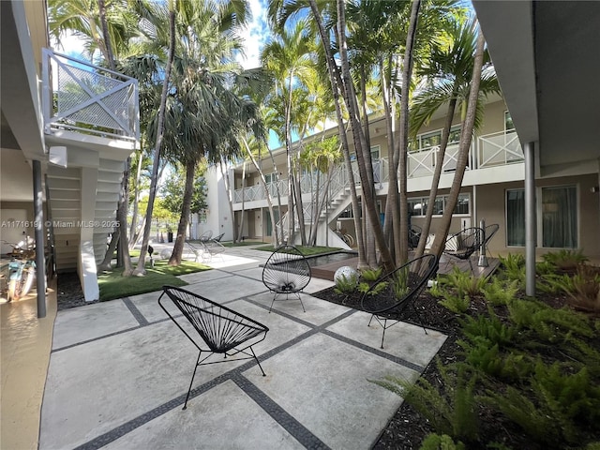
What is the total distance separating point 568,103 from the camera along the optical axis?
2.75 metres

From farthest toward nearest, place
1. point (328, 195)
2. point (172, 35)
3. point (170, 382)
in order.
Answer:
point (328, 195)
point (172, 35)
point (170, 382)

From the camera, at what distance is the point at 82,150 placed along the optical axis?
4195 millimetres

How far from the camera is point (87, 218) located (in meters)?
5.17

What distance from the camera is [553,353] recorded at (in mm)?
2518

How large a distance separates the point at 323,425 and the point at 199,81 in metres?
7.72

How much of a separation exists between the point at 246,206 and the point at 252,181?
4802mm

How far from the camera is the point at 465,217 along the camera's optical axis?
9.62 m

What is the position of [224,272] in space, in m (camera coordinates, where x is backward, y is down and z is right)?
(-7.21, 1.35, -2.15)

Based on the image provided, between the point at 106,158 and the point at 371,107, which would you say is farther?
the point at 371,107

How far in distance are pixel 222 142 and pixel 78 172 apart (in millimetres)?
3655

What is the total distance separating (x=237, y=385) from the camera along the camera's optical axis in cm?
221

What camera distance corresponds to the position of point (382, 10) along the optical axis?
4.41m

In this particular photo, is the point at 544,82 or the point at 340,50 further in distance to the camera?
the point at 340,50

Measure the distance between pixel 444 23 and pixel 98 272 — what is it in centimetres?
997

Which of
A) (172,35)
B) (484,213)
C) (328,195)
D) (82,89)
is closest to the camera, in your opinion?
(82,89)

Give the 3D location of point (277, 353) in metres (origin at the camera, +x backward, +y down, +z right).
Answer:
(-2.73, 1.39, -0.24)

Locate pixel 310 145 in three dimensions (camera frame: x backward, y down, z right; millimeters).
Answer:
(-10359, -3240, 441)

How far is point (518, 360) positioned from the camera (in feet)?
6.96

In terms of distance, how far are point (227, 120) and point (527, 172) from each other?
6.95 meters

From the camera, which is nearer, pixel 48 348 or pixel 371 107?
pixel 48 348

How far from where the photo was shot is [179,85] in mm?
6656

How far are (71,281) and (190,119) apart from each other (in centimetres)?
512
